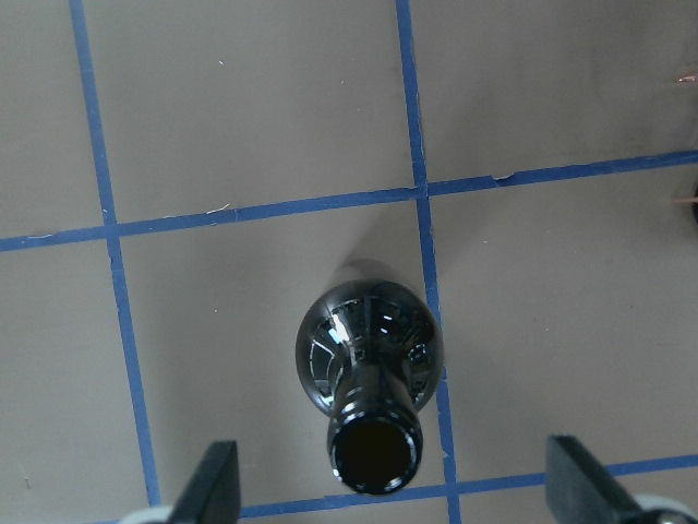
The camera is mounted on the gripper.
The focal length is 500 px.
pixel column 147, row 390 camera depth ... 40.3 centimeters
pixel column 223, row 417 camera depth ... 40.4 centimeters
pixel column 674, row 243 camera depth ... 38.6 centimeters
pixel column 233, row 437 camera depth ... 40.5 centimeters
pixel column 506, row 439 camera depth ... 40.2 centimeters
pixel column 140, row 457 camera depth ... 40.8 centimeters
